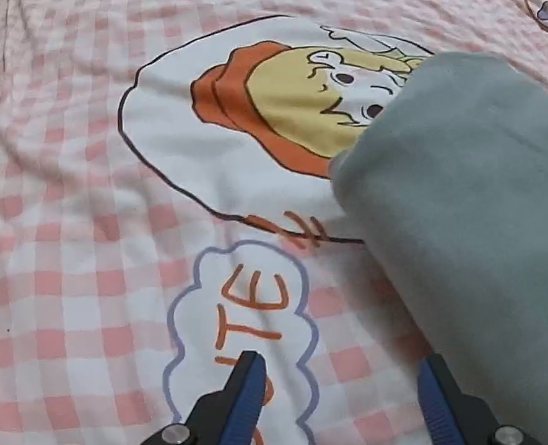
sensor-to-pink checked bedspread near x=46, y=226 distance (cm): 20.6
more distant: the spot at pixel x=434, y=78 or the grey pants near x=516, y=238: spot at pixel x=434, y=78
camera-to-spot at pixel x=109, y=419 distance (cm): 14.8
sensor-to-spot at pixel x=56, y=395 distance (cm): 15.1
estimated depth of the spot at pixel x=504, y=342 (cm): 12.7
